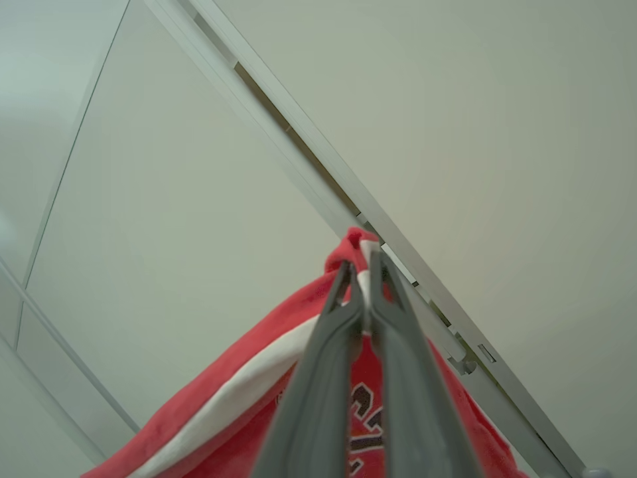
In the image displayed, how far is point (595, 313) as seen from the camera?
36.8cm

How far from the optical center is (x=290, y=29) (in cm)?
44.0

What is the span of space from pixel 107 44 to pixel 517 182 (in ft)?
2.223

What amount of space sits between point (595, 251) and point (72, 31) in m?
0.886

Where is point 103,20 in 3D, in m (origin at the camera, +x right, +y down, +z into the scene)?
(-0.355, -0.362, 0.561)

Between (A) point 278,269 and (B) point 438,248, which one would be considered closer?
(B) point 438,248

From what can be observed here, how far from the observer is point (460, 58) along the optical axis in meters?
0.359

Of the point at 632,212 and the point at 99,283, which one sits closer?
the point at 632,212

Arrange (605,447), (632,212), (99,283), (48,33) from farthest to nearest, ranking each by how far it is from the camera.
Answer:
1. (99,283)
2. (48,33)
3. (605,447)
4. (632,212)

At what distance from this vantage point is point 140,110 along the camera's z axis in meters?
0.591

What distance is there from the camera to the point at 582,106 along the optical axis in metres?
0.318

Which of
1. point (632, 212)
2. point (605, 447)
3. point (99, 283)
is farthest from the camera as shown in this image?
point (99, 283)

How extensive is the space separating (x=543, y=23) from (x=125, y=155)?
68.0 cm

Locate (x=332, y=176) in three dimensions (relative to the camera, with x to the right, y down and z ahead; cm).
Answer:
(2.1, -9.1, 47.8)

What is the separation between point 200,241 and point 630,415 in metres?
0.713

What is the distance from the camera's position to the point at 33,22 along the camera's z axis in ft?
2.084

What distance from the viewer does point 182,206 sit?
61.2cm

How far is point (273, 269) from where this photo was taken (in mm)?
566

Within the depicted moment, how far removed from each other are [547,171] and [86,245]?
2.963 ft

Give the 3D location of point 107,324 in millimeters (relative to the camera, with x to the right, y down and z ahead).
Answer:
(-514, 209, 849)

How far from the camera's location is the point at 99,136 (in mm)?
655

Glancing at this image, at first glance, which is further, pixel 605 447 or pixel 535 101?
pixel 605 447

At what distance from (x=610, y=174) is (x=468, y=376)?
0.333 meters
